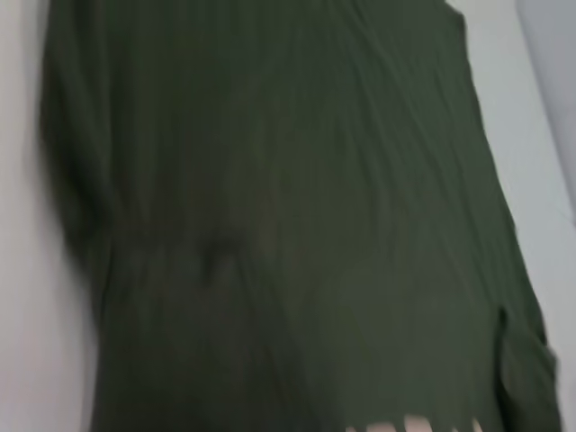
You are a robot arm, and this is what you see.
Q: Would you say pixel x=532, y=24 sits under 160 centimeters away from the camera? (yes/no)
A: yes
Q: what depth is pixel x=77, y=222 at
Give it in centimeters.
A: 20.5 centimeters
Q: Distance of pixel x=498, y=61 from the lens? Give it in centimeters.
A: 76.2 centimeters
